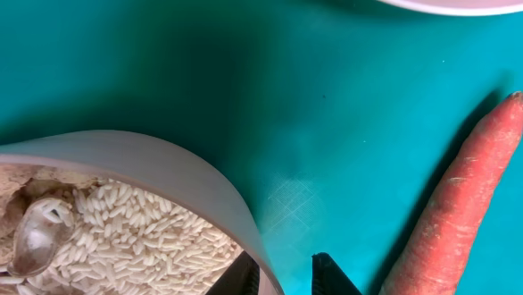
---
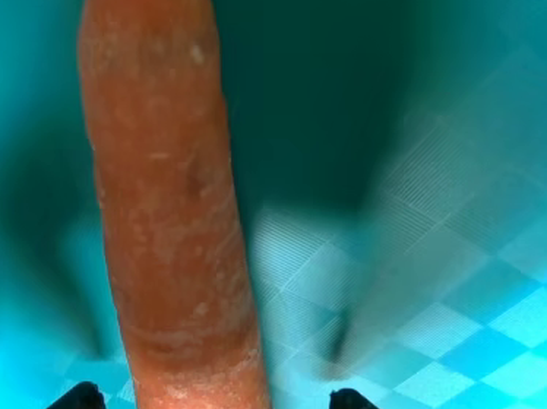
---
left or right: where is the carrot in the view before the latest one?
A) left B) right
B) right
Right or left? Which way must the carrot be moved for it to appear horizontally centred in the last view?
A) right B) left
A) right
